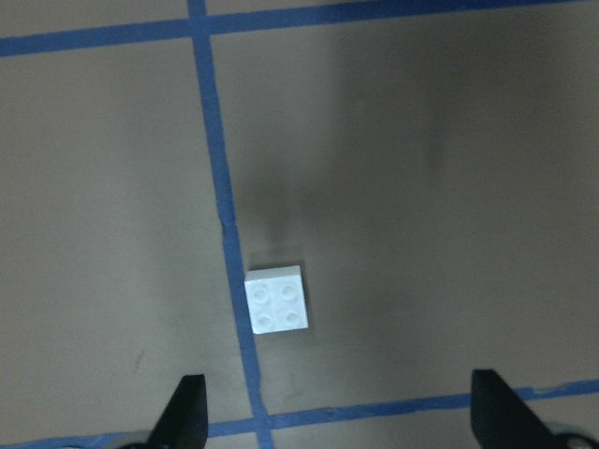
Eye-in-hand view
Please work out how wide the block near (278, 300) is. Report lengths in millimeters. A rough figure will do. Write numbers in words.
Thirty-two millimetres
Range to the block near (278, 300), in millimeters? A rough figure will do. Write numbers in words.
Two hundred forty-four millimetres
